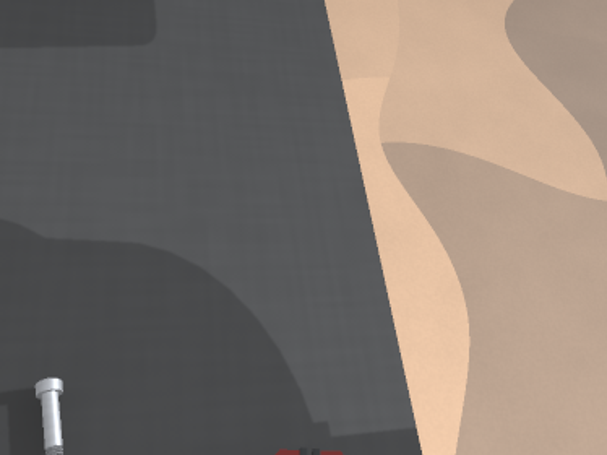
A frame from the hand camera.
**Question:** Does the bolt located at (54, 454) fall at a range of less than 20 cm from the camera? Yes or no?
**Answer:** yes

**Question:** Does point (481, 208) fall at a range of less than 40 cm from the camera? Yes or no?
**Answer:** yes

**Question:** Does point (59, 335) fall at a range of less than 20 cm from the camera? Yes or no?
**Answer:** yes

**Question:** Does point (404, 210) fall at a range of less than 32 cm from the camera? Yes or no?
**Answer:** yes

